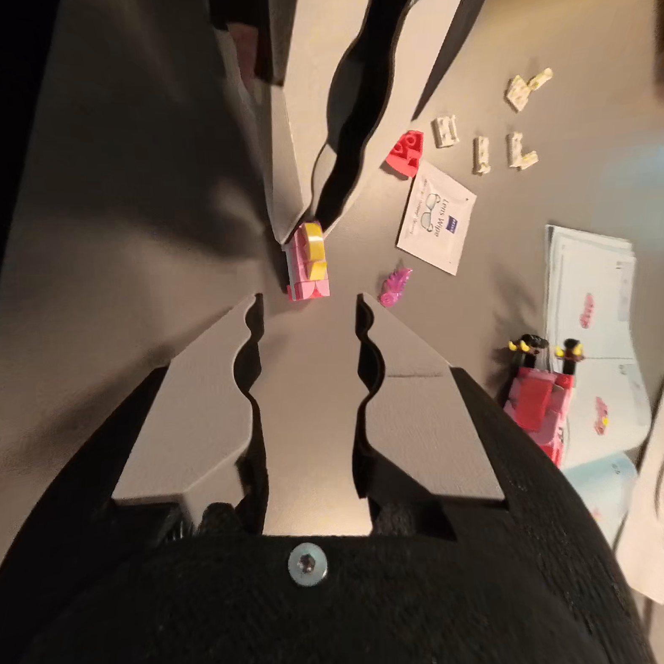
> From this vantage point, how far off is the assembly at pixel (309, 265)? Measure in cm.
Roughly 15.5 centimetres from the viewpoint.
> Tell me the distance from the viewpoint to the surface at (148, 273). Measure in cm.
Roughly 13.8 centimetres from the viewpoint.
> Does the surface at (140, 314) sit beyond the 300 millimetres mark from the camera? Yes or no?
No
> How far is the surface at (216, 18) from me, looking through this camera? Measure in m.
0.115 metres from the camera.
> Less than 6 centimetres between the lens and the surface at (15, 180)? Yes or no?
No
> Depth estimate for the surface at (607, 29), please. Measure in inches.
It's roughly 11.9 inches from the lens.
